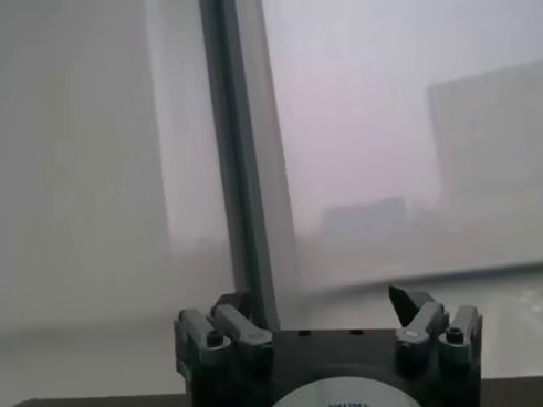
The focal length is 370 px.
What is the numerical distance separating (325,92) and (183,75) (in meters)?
0.391

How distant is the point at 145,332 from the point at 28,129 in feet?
2.304

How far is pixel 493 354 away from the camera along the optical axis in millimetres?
731

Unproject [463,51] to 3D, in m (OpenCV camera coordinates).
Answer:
(0.438, -0.346, 0.793)

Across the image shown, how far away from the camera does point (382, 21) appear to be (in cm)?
84.8

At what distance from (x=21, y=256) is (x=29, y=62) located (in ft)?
1.910

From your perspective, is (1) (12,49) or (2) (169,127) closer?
(2) (169,127)

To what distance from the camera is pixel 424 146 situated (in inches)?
32.14

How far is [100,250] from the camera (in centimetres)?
107.3

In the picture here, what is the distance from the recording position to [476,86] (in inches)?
30.83

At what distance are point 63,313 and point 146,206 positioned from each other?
407 millimetres

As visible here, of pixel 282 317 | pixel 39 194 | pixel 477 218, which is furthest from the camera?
pixel 39 194

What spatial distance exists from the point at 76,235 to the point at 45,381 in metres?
0.424

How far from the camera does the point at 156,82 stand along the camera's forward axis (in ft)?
3.372

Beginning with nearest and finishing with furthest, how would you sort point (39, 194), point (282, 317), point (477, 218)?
point (477, 218)
point (282, 317)
point (39, 194)

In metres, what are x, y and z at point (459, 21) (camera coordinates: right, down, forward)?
(0.429, -0.415, 0.796)

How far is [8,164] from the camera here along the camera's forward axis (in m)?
1.182

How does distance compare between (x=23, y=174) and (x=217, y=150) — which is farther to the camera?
(x=23, y=174)

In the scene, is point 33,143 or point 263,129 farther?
point 33,143

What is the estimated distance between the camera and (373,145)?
2.795ft

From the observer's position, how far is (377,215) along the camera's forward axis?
84.3 centimetres

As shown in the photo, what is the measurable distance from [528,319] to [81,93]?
1.283 meters

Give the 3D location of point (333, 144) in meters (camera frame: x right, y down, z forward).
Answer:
(0.152, -0.144, 0.882)
